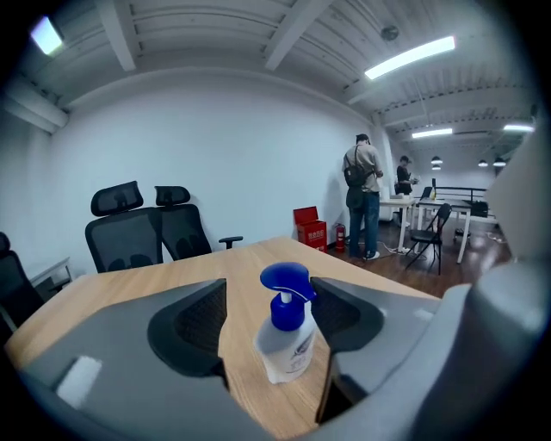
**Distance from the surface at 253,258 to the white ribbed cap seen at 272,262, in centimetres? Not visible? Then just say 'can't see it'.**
can't see it

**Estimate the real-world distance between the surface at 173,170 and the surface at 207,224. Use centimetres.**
56.9

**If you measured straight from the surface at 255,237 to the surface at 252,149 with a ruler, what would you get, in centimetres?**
90.5

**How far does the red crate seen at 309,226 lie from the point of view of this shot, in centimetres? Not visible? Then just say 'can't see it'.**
142.0

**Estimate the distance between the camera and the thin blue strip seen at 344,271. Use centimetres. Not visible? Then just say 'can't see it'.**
can't see it

